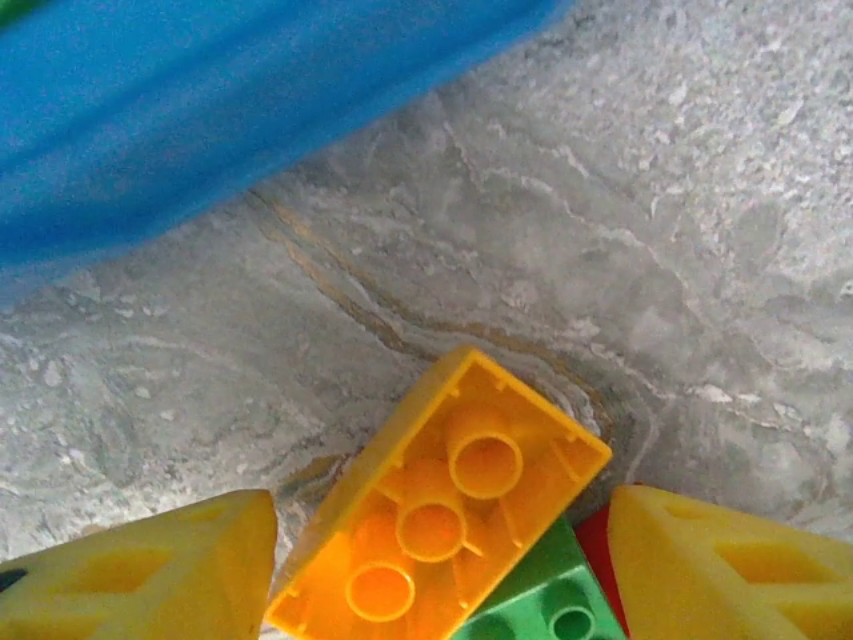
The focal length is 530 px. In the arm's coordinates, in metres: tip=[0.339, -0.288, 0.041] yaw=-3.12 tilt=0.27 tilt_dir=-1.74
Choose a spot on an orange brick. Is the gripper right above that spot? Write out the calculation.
Orange brick: at (440, 514)
Where the gripper would land: (439, 512)
Gap right in the image ≈ 0.000 m
Gap up in the image ≈ -0.002 m
Image right, in the arm's axes = (cos(yaw), sin(yaw)) = (cos(-3.12), sin(-3.12)) = (-1.000, -0.022)
Image up, in the arm's axes = (-sin(yaw), cos(yaw)) = (0.022, -1.000)
Move = gap right × image right + gap up × image up = 0.000 × (-1.000, -0.022) + (-0.002) × (0.022, -1.000) = (0.000, 0.002) m
Target = tip + move = (0.339, -0.288) + (0.000, 0.002) = (0.339, -0.286) m
Distance to move = √(0.000² + 0.002²) = 0.002 m
Lined up (within 0.02 m)? 0.002 < 0.02, so yes
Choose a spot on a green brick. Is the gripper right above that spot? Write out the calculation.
Green brick: at (549, 607)
Where the gripper would land: (439, 512)
Gap right in the image ≈ 0.021 m
Gap up in the image ≈ -0.021 m
Image right, in the arm's axes = (cos(yaw), sin(yaw)) = (cos(-3.12), sin(-3.12)) = (-1.000, -0.022)
Image up, in the arm's axes = (-sin(yaw), cos(yaw)) = (0.022, -1.000)
Move = gap right × image right + gap up × image up = 0.021 × (-1.000, -0.022) + (-0.021) × (0.022, -1.000) = (-0.021, 0.021) m
Target = tip + move = (0.339, -0.288) + (-0.021, 0.021) = (0.318, -0.267) m
Distance to move = √((-0.021)² + 0.021²) = 0.030 m
Lined up (within 0.02 m)? 0.030 ≥ 0.02, so no
